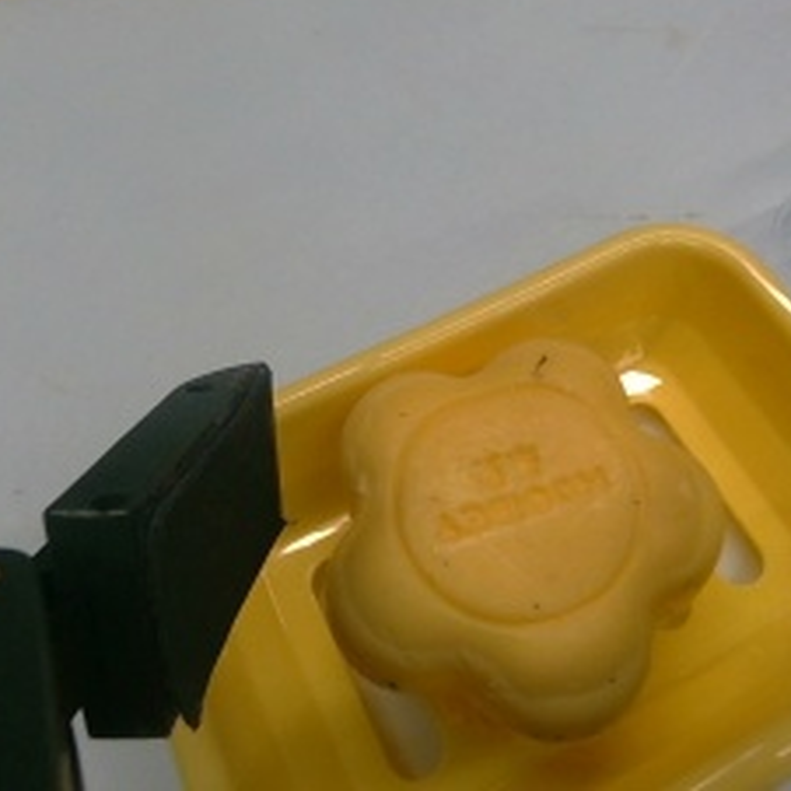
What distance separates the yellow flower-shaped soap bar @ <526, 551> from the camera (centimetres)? Depth: 11.1 centimetres.
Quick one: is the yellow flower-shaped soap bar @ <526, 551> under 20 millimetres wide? no
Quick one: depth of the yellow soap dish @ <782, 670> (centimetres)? Close to 13.5 centimetres.
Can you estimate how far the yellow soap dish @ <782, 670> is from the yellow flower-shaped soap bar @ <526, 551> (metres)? Approximately 0.059 metres.
